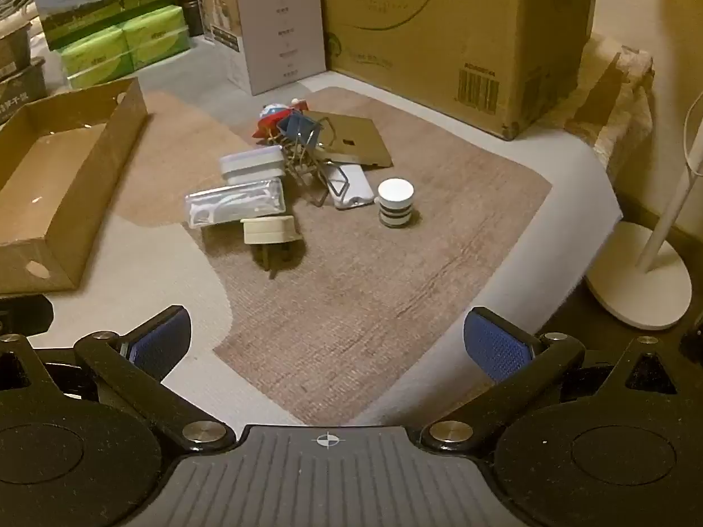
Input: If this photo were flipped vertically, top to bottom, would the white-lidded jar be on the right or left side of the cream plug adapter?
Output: Right.
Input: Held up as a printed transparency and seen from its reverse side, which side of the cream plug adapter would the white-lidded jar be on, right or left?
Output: Left.
